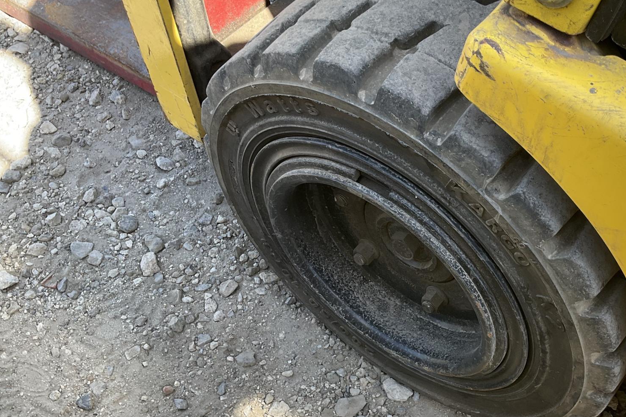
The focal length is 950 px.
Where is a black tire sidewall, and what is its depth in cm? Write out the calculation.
Pixel: (446, 189)
Edges: (232, 90), (581, 390)
Size in pixels = sqrt((581 - 232)^2 + (390 - 90)^2) = 460 px
True size ≈ 50.3 cm
Distance from the camera = focal length * true size / size in pixels = 950 * 50.3 / 460 = 103.9 cm
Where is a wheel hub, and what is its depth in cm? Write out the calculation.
Pixel: (389, 261)
Edges: (264, 147), (516, 376)
Size in pixels = sqrt((516 - 264)^2 + (376 - 147)^2) = 341 px
True size ≈ 43.6 cm
Distance from the camera = focal length * true size / size in pixels = 950 * 43.6 / 341 = 121.5 cm
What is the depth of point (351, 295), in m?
1.288
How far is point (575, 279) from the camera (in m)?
0.925
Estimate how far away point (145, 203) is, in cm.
153.9
